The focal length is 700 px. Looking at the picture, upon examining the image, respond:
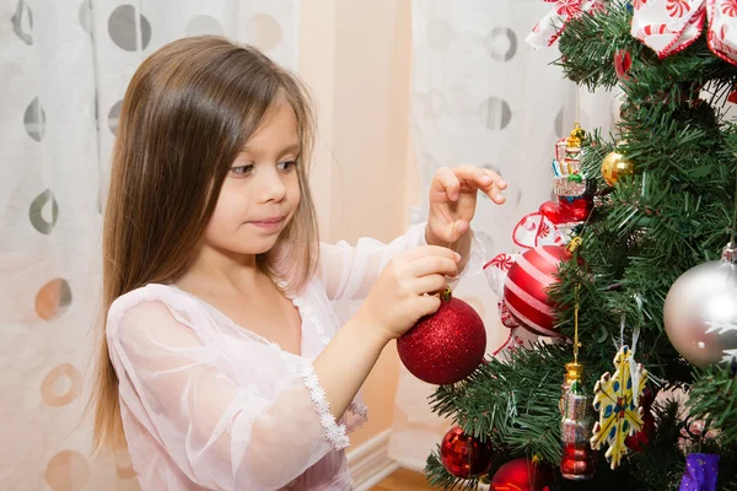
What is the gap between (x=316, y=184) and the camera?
1716mm

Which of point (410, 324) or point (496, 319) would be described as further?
point (496, 319)

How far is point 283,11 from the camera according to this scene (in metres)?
1.48

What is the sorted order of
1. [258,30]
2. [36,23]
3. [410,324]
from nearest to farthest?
[410,324]
[36,23]
[258,30]

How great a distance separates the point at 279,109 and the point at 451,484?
555mm

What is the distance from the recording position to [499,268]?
87 centimetres

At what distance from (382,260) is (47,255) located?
1.78ft

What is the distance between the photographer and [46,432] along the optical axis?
43.8 inches

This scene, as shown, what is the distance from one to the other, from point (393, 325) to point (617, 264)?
236 millimetres

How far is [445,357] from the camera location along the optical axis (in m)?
0.69

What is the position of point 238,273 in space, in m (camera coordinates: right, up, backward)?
(-0.20, -0.04, -1.06)

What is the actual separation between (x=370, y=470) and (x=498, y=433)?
1212 mm

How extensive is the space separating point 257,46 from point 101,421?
0.82m

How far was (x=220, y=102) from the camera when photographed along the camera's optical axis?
0.92m

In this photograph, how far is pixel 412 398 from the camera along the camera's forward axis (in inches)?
72.8

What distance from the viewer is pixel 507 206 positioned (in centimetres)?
163

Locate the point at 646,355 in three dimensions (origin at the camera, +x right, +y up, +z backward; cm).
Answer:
(26, -10, -66)

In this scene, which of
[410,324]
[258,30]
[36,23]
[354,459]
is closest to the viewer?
[410,324]

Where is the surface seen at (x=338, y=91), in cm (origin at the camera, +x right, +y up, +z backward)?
(-7, 38, -170)

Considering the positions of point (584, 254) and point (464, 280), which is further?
point (464, 280)

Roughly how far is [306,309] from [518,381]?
1.46 feet

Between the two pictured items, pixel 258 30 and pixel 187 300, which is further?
pixel 258 30

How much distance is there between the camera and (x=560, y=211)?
2.36ft
